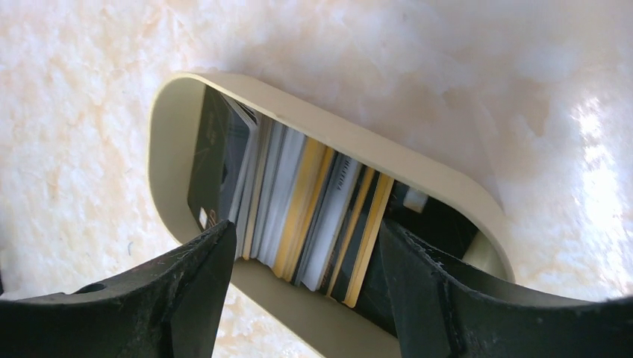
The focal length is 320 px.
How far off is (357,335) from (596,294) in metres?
0.103

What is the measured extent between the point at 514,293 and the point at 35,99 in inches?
17.79

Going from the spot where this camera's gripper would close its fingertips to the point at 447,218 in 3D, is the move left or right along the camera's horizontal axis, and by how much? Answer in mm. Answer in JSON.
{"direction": "right", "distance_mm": 59}

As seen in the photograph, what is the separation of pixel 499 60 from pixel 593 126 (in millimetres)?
40

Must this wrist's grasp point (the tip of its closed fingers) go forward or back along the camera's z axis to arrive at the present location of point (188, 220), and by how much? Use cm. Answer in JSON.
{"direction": "forward", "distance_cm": 5.0}

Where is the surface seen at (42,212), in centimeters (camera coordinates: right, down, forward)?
(-35.9, 4.1, 41.8)

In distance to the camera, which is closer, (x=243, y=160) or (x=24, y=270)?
(x=243, y=160)

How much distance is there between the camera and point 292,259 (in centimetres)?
16.7

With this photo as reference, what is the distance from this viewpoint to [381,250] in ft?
0.485

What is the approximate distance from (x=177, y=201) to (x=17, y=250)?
1.728 ft

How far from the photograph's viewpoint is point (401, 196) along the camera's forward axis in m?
0.142

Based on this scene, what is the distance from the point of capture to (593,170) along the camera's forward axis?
0.117 metres

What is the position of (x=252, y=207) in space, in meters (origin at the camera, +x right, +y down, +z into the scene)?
(-0.033, 0.014, 0.168)

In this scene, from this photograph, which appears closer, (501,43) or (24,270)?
(501,43)

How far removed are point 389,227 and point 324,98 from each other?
74mm

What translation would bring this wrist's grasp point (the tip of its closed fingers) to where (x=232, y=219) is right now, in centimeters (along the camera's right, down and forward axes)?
(-4.0, -0.1, 1.8)

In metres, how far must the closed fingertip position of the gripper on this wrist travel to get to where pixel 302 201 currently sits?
0.013

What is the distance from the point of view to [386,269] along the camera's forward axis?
0.460 ft

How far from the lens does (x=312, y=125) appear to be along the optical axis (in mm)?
130

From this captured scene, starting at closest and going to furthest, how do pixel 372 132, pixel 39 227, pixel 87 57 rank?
pixel 372 132 < pixel 87 57 < pixel 39 227

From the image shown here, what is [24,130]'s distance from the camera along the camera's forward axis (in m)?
0.376

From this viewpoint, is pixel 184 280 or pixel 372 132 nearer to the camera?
pixel 184 280

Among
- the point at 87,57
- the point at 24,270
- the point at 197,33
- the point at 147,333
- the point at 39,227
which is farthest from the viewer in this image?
the point at 24,270

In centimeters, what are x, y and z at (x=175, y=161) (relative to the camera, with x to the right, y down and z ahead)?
(-8.4, -1.2, 19.0)

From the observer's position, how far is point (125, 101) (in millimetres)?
256

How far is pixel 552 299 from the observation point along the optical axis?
0.210 feet

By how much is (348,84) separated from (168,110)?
0.097 metres
